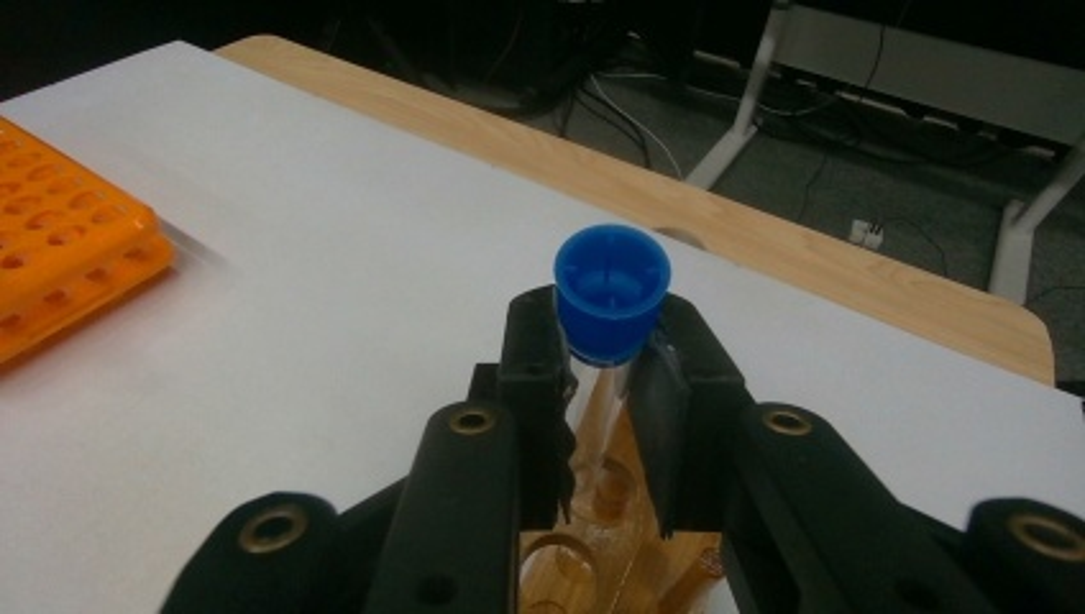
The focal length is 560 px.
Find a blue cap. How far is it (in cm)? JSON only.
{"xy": [612, 264], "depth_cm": 8.5}
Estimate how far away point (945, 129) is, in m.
1.763
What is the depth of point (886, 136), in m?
1.731
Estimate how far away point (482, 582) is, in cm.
4.7
